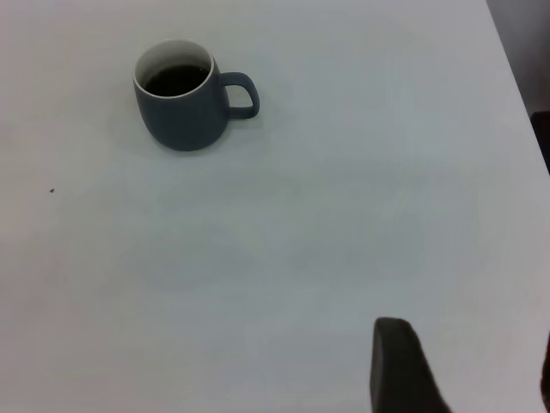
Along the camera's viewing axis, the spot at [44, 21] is 68.9 centimetres out.
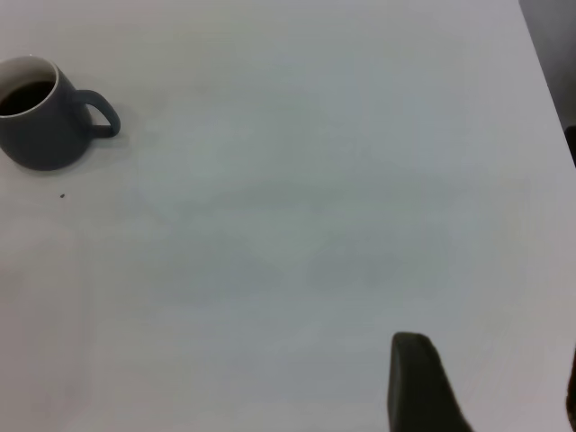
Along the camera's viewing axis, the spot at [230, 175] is 56.9 centimetres out.
